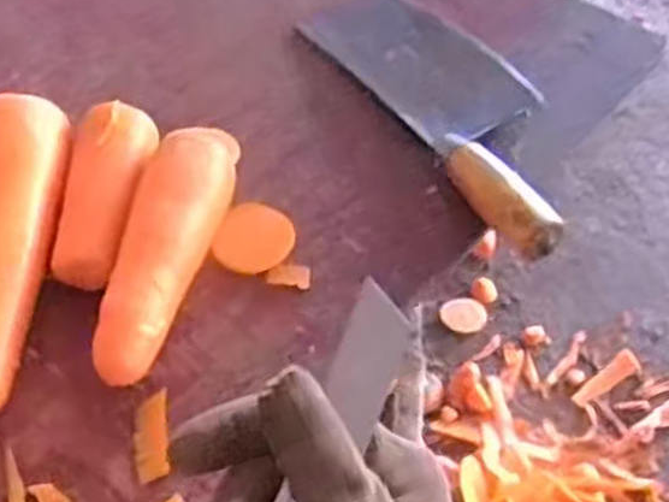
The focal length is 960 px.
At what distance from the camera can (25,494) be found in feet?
1.603

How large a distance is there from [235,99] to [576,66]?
0.233 m

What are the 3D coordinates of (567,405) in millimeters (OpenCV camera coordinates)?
(215, 143, 881)

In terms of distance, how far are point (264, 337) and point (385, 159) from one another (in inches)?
5.78

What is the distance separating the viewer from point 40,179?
569mm

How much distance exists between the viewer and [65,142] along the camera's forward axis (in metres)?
0.594

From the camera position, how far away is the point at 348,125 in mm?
632

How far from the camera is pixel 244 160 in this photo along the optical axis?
2.068 ft

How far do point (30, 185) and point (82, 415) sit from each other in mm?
142

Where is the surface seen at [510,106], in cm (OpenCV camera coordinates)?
(11.2, -9.1, 61.7)

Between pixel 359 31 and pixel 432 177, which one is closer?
pixel 432 177

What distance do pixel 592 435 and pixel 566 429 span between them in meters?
0.024

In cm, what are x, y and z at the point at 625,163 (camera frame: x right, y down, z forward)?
(31.6, -9.5, 105.7)

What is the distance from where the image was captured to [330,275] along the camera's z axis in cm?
56.2

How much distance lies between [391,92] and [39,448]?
0.316 metres

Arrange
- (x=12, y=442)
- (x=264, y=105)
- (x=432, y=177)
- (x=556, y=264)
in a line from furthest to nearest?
(x=556, y=264), (x=264, y=105), (x=432, y=177), (x=12, y=442)

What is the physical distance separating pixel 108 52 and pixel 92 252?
0.690ft

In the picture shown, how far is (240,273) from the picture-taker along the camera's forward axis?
569 millimetres

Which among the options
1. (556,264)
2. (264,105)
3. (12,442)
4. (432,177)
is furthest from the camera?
(556,264)

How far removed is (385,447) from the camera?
0.319m

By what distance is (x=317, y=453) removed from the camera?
0.301 meters

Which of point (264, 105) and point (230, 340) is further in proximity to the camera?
point (264, 105)
